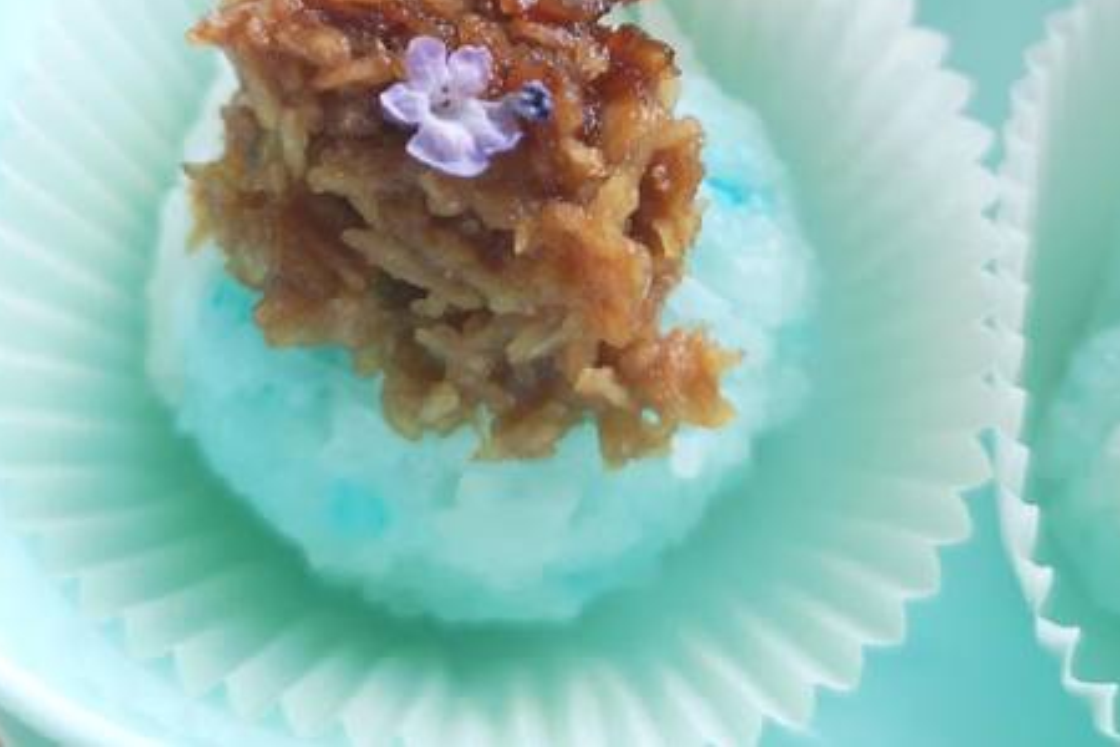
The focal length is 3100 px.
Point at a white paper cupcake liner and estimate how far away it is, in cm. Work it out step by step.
Position in the image: (750, 36)
Opposite edges: (18, 103), (981, 461)
Size in pixels = sqrt((981 - 18)^2 + (461 - 103)^2) = 1027 px
Actual size ≈ 6.9 cm
Distance from the camera = focal length * actual size / size in pixels = 3100 * 6.9 / 1027 = 20.8 cm
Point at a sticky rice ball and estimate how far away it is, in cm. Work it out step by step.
Position in the image: (456, 464)
Opposite edges: (153, 379), (805, 374)
Size in pixels = sqrt((805 - 153)^2 + (379 - 374)^2) = 652 px
Actual size ≈ 4.2 cm
Distance from the camera = focal length * actual size / size in pixels = 3100 * 4.2 / 652 = 20.0 cm
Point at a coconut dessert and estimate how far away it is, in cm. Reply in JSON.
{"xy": [471, 267], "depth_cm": 18.4}
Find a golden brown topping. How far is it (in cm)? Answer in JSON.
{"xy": [484, 242], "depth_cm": 18.5}
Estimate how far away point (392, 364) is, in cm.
19.1
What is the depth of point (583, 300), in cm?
18.4
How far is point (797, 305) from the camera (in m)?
0.20
